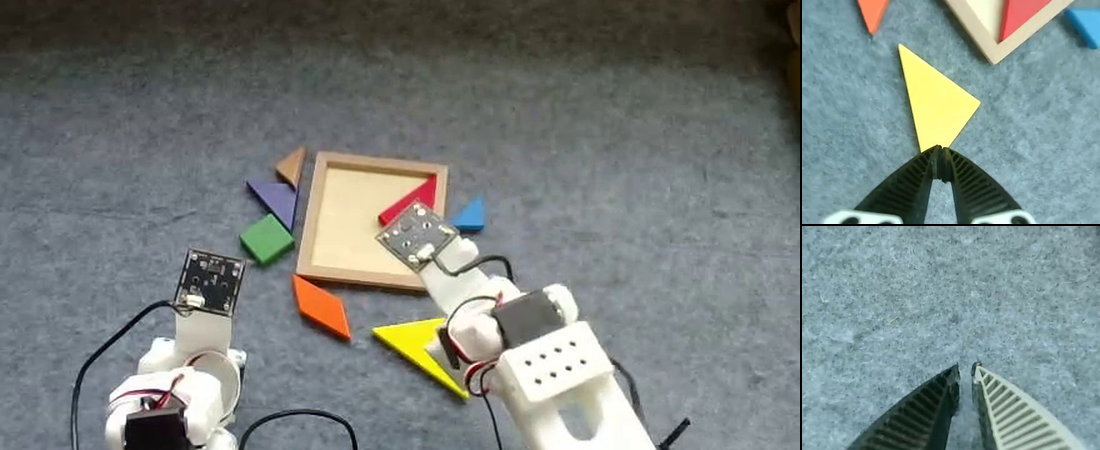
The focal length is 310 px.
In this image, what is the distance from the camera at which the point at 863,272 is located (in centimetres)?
14.5

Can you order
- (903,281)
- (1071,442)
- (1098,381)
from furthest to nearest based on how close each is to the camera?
(903,281) → (1098,381) → (1071,442)

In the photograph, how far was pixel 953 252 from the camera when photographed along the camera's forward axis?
13.5cm

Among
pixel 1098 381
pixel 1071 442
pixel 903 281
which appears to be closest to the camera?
pixel 1071 442

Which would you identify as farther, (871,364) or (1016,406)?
(871,364)

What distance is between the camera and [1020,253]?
0.127 metres

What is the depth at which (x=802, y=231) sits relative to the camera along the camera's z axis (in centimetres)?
15.5

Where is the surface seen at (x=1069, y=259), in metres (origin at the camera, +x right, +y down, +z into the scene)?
(0.048, -0.032, 0.123)

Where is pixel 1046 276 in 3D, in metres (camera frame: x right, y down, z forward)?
(0.039, -0.025, 0.125)

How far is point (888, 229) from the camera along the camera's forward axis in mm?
143

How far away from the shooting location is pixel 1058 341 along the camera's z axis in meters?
0.123

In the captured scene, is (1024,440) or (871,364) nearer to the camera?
(1024,440)

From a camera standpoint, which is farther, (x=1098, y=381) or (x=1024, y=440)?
(x=1098, y=381)

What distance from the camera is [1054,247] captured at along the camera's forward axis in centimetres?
12.4

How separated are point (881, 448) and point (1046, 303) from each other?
0.081 m

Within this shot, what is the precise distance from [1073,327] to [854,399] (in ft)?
0.328

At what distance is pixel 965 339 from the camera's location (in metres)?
0.132

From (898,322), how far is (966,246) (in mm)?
45

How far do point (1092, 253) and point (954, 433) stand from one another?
9.2cm

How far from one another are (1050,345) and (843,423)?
0.098m

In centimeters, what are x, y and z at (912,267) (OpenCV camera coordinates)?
(-1.7, -3.1, 13.9)

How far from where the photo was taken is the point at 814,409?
5.91 inches
